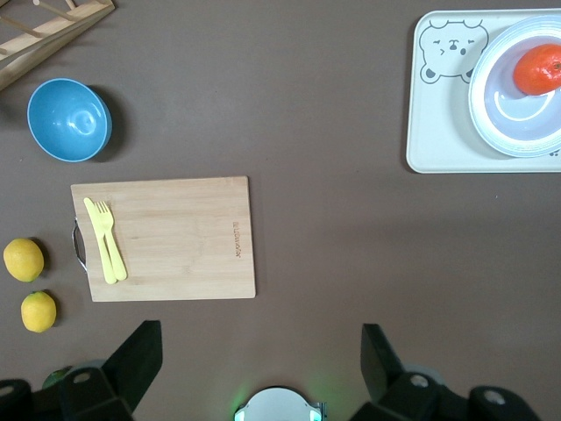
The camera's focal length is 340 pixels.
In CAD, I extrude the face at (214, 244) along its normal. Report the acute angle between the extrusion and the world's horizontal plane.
About 90°.
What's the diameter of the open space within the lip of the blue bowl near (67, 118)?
About 12.4 centimetres.
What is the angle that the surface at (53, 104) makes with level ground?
About 43°.
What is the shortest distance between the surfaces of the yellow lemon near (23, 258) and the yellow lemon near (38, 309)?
About 3.6 centimetres.
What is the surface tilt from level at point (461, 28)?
About 1°.
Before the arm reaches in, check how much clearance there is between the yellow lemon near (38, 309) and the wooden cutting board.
About 7.9 centimetres.
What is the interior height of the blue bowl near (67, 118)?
About 4.0 centimetres.
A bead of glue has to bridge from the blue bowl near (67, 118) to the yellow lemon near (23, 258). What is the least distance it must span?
About 17.8 centimetres.
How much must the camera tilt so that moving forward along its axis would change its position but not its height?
About 78°.
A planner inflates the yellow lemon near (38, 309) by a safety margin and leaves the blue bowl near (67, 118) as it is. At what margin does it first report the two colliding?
About 28.0 centimetres.
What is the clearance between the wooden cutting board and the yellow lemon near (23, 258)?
About 7.5 centimetres.
